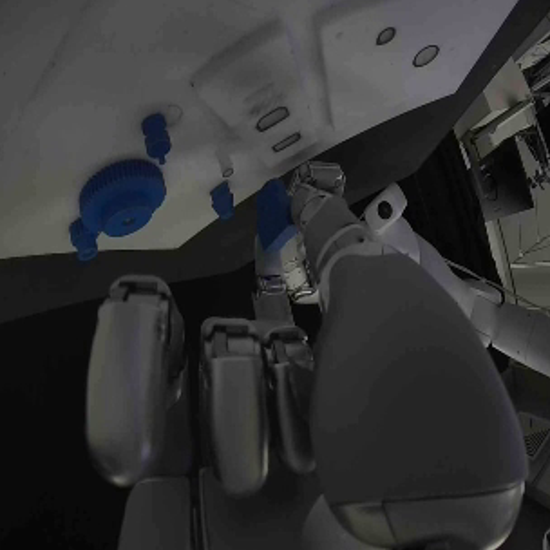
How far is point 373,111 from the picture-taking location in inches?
7.87

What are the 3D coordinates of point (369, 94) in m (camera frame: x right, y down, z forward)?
(0.072, -0.121, 0.170)

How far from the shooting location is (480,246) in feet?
3.395

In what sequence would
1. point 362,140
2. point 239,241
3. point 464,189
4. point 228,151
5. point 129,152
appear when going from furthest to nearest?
1. point 464,189
2. point 239,241
3. point 362,140
4. point 228,151
5. point 129,152

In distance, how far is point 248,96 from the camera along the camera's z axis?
0.128m

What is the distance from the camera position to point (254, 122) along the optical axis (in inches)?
6.02

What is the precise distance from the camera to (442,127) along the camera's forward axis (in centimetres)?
30.9

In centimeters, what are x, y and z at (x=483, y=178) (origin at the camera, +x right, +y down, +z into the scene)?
(125.5, -51.7, 108.8)

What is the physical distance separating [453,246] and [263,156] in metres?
1.344

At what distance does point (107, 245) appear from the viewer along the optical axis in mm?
210

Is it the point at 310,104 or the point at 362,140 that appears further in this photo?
the point at 362,140

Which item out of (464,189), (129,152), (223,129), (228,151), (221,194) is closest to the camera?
(129,152)

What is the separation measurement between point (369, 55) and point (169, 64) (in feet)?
0.377

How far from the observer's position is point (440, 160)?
46.38 inches

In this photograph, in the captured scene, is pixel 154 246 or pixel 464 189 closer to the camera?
pixel 154 246

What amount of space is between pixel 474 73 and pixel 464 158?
1378 millimetres

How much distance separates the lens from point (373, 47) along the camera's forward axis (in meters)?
0.116

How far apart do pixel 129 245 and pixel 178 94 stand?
6.58 inches

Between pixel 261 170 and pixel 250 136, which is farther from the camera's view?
pixel 261 170

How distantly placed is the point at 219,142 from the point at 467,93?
30.4cm

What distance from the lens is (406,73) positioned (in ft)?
0.483

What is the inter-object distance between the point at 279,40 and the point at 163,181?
0.354ft

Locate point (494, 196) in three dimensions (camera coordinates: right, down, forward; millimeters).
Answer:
(1302, -420, 1045)
